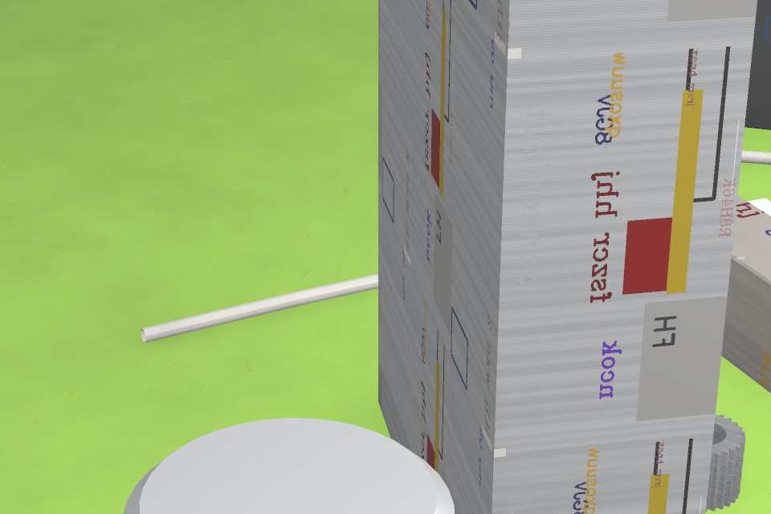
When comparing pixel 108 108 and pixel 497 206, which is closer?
pixel 497 206

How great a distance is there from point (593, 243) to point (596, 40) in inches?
2.06

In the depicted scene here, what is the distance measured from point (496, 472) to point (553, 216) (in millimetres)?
73

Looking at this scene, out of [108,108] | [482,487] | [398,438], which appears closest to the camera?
[482,487]

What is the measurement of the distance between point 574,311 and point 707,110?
5.9 cm

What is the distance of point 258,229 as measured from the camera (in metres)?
0.762

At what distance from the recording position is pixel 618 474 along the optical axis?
45.2cm

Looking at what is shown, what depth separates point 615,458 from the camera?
0.450m

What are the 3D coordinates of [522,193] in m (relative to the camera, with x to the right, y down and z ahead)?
(0.033, -0.015, 0.410)

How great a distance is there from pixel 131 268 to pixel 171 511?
35.8 centimetres

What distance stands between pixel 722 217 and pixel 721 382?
0.757 ft

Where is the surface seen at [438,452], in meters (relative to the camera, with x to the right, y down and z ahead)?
(0.016, 0.059, 0.518)

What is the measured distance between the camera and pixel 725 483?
0.565 meters

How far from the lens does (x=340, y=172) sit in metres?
0.818

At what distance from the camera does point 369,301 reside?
700 mm

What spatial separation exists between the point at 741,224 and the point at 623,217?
25.9cm

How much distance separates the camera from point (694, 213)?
42.1 centimetres

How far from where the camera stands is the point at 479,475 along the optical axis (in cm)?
46.2

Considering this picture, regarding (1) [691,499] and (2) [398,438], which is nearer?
(1) [691,499]

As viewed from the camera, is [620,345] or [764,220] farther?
[764,220]

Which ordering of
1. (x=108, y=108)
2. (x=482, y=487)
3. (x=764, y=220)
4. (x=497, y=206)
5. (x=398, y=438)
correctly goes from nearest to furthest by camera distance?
(x=497, y=206)
(x=482, y=487)
(x=398, y=438)
(x=764, y=220)
(x=108, y=108)

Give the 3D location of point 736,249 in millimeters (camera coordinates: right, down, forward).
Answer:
(132, -3, 646)

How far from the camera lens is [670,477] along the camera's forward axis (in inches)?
17.94
